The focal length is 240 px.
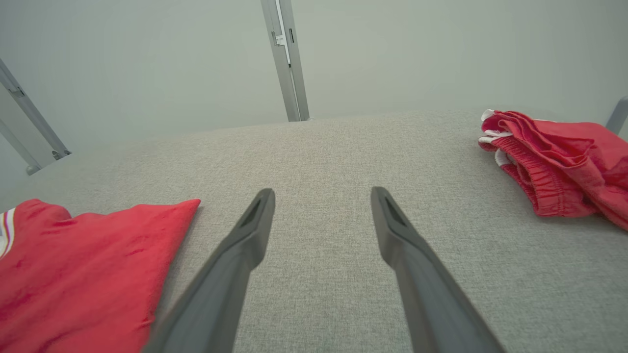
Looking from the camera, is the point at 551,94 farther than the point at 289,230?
Yes

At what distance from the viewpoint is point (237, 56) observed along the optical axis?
0.717m

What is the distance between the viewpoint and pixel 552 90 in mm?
663

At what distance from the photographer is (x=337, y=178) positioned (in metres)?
0.287

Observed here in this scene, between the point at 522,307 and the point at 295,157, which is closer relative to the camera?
the point at 522,307

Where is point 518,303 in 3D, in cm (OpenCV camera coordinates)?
(14.2, 9.0, 15.9)

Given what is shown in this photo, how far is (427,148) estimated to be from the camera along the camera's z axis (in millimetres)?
316

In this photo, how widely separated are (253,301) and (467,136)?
1.102ft

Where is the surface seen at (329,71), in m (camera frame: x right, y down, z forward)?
(0.050, -0.307, 0.723)

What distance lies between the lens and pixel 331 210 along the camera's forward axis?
0.809 ft

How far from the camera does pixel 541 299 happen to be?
0.159 metres

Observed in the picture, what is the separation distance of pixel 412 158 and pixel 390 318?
0.195 metres

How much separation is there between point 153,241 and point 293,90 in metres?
0.644

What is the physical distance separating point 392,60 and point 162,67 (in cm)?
71.2

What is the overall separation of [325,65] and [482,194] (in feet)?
1.971

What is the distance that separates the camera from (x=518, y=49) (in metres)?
0.619

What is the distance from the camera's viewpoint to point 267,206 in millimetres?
94

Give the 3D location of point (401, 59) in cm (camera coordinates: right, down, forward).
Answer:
(24.9, -32.6, 67.8)

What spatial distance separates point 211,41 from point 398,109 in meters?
0.603

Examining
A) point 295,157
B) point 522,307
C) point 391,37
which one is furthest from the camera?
point 391,37

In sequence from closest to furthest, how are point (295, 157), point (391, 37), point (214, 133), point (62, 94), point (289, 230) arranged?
point (289, 230) < point (295, 157) < point (214, 133) < point (391, 37) < point (62, 94)

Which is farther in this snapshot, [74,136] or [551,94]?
[74,136]

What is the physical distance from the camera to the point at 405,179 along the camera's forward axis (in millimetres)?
270
